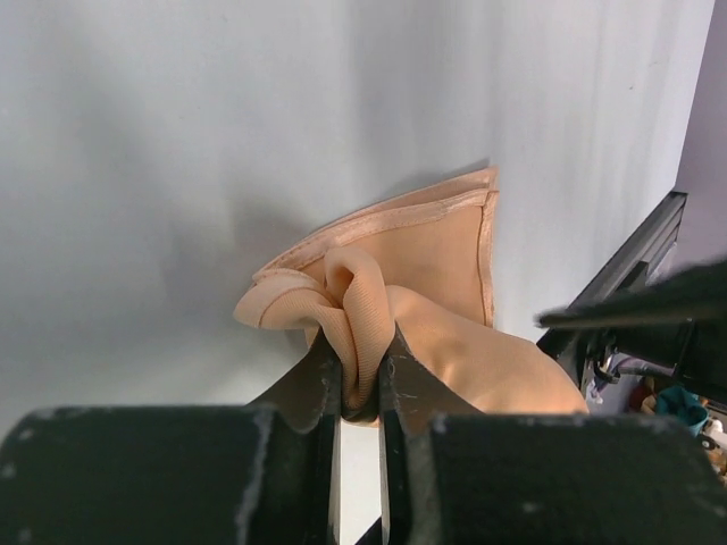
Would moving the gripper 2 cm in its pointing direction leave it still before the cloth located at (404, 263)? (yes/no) Yes
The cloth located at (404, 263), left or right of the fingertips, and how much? Estimate: 1.8 cm right.
